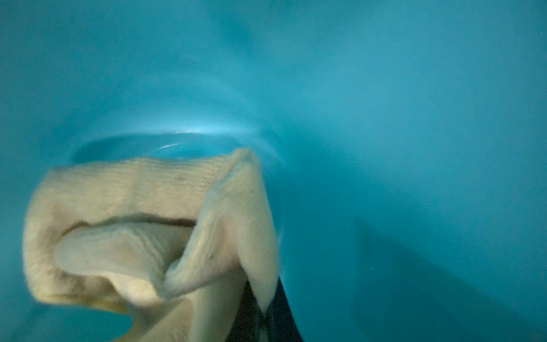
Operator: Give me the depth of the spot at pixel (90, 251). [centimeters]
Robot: 7.7 cm, roughly.
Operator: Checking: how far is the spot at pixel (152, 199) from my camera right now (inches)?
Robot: It's about 3.1 in away.
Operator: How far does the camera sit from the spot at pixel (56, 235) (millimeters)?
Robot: Roughly 82 mm from the viewpoint.
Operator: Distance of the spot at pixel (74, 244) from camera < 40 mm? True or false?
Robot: False.
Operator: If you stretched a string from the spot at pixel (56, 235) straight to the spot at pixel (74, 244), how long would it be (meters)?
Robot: Looks like 0.012 m.
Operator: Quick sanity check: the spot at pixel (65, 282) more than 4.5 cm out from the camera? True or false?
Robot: True.
